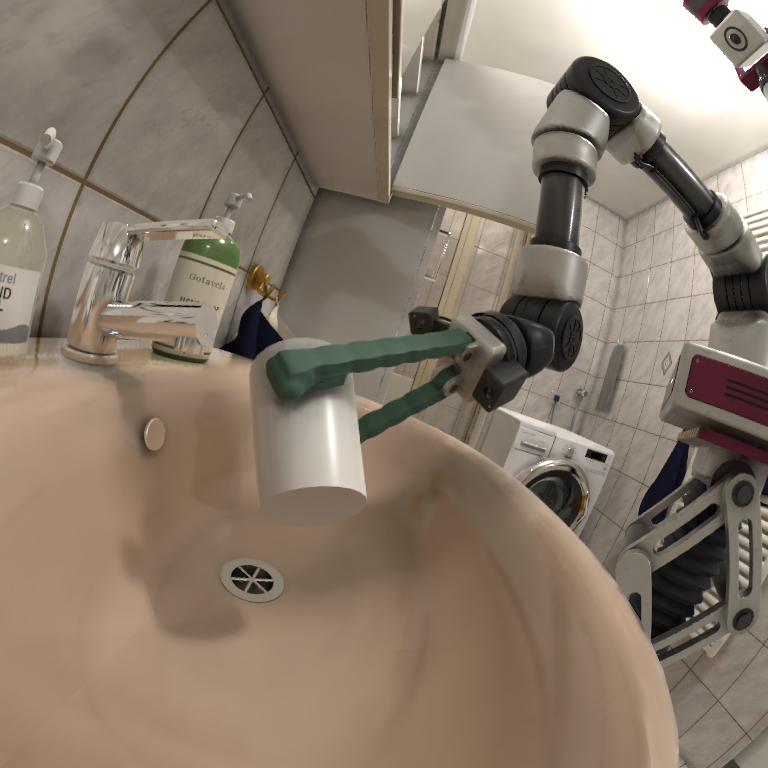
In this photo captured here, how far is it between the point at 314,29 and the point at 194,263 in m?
0.307

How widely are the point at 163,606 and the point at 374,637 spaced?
14.5 cm

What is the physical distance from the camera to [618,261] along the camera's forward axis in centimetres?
192.8

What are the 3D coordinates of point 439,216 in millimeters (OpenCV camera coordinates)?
(134, -404, 743)

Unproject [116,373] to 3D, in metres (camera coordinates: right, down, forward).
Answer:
(-0.200, -0.008, 0.198)

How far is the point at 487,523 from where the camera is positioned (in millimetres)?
248

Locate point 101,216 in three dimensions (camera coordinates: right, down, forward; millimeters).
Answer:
(-262, -155, 210)

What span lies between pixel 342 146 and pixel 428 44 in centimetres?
53.0

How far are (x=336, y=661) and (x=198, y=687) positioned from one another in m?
0.090

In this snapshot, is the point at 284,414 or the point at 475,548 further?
the point at 475,548

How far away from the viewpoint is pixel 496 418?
1.686m

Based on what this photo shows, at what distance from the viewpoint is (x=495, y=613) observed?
0.529 ft

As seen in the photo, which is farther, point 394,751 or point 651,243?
point 651,243

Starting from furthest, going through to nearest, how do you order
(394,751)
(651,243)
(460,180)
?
(651,243) > (460,180) > (394,751)

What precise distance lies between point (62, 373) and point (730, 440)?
63.6 centimetres

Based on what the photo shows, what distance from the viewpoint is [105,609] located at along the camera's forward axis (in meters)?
0.111

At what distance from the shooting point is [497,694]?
0.330 ft

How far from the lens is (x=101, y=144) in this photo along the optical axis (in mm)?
167

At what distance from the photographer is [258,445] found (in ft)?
0.557

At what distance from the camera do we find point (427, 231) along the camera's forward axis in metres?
0.745

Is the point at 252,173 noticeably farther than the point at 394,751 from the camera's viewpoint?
Yes

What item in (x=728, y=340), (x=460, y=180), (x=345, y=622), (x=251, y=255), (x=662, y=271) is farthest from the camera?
(x=662, y=271)

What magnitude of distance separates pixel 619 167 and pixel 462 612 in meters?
2.359
